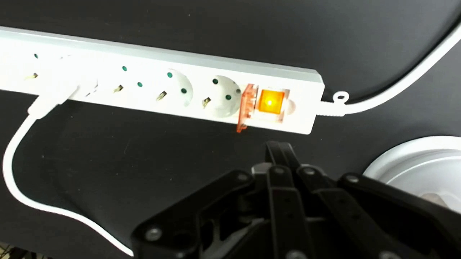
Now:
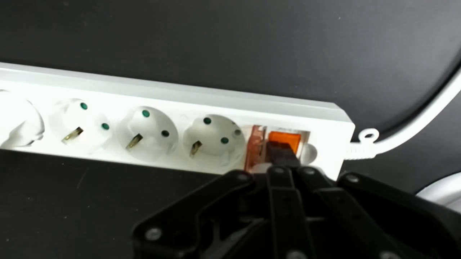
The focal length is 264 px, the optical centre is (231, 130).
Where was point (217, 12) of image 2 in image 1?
[216, 24]
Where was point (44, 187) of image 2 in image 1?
[101, 153]
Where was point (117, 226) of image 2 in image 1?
[154, 180]
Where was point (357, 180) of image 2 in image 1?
on the gripper
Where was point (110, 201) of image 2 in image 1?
[147, 162]
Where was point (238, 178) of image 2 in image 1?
on the gripper
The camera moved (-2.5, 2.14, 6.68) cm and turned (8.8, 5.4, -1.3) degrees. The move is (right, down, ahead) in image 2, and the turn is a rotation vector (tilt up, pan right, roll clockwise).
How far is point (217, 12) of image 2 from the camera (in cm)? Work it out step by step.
Same point in image 1: (216, 24)
Lens distortion: small
With the camera's turn undone = (216, 24) rotated by (-8.8, -5.4, 1.3) degrees = (194, 67)
Parallax in y = 67 - 12 = 55 px
Pixels from centre = 67 - 130 = -63 px
Depth = (focal length * move down - pixels from centre * move ahead) / parallax = (264 * 2.14 - (-63) * 6.68) / 55 = (564.96 - (-420.84)) / 55 = 985.8 / 55 = 17.9 cm
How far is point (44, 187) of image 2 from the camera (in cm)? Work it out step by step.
Same point in image 1: (101, 153)
Lens distortion: small
With the camera's turn undone = (101, 153) rotated by (-8.8, -5.4, 1.3) degrees = (64, 194)
Parallax in x = 64 - 44 = 20 px
Pixels from centre = 64 - 231 = -167 px
Depth = (focal length * move right - pixels from centre * move ahead) / parallax = (264 * (-2.5) - (-167) * 6.68) / 20 = (-660 - (-1115.56)) / 20 = 455.56 / 20 = 22.8 cm
